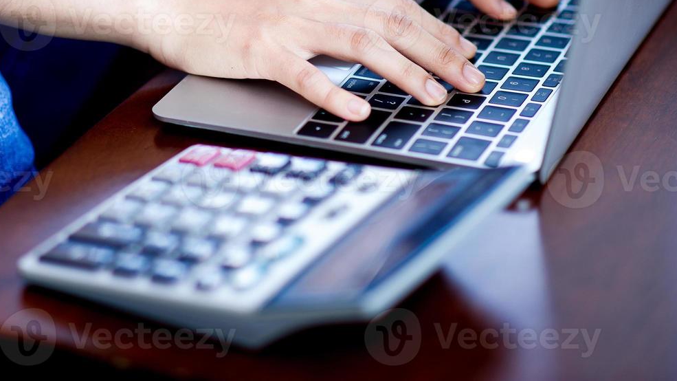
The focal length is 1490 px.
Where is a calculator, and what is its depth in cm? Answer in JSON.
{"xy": [266, 238], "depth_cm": 51.9}
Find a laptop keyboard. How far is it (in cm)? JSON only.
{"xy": [500, 62], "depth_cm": 66.8}
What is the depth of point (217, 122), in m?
0.621
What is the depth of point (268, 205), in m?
0.538
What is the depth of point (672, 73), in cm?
66.9
